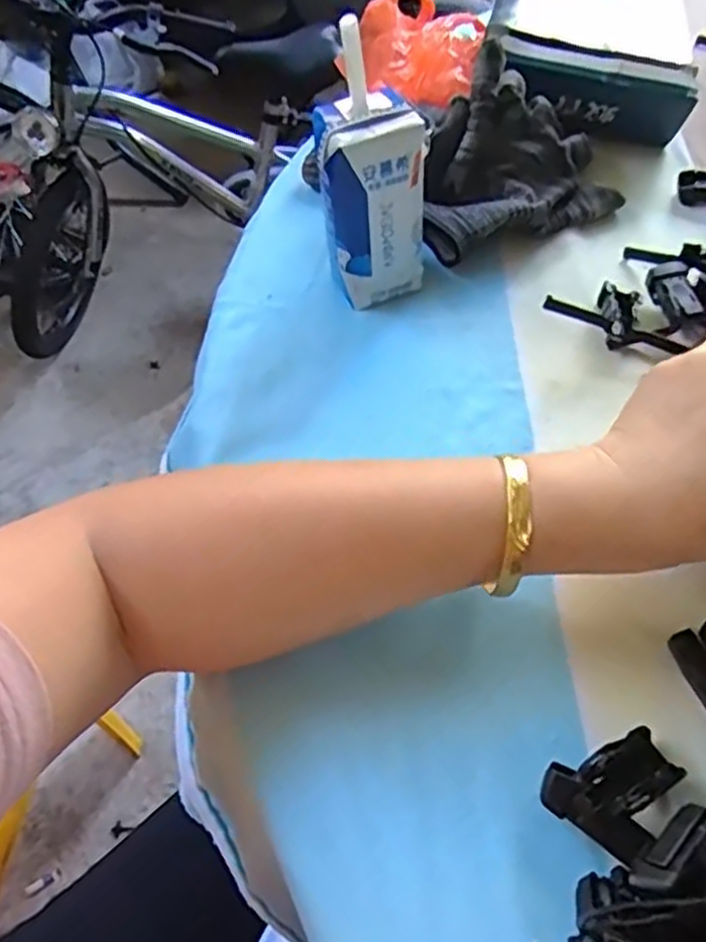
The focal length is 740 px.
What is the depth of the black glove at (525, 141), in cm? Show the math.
Edge pixels: (485, 37), (595, 222)
Physical size ≈ 12.8 cm
Apparent size = √((595 − 485)² + (222 − 37)²) = 215 px
Distance = focal length × physical size / apparent size = 740 × 12.8 / 215 = 44.1 cm
